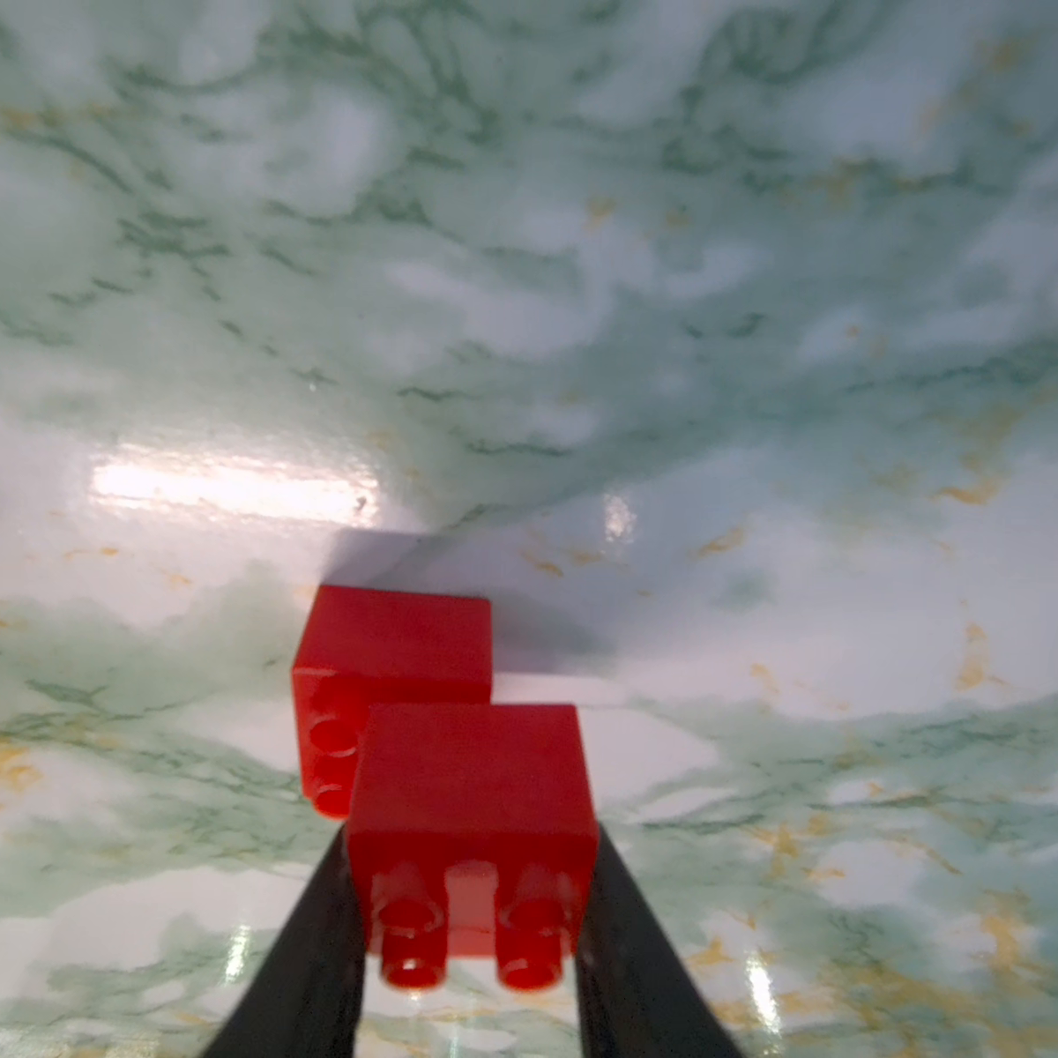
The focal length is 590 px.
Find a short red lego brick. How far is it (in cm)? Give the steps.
Pixel: (474, 835)
Endpoints: (346, 844), (596, 848)
Size in the image = sqrt((596 - 346)^2 + (848 - 844)^2) = 250 px
True size ≈ 3.0 cm
Distance = focal length * true size / size in the image = 590 * 3.0 / 250 = 7.1 cm
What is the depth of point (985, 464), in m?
0.091
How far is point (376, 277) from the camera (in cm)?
7.8
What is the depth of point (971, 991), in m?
0.181
